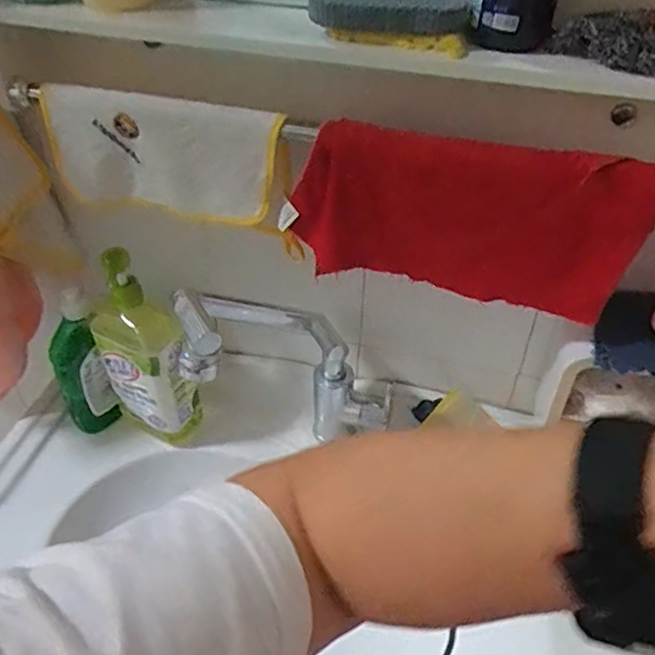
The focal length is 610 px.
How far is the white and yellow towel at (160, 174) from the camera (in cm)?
60.4
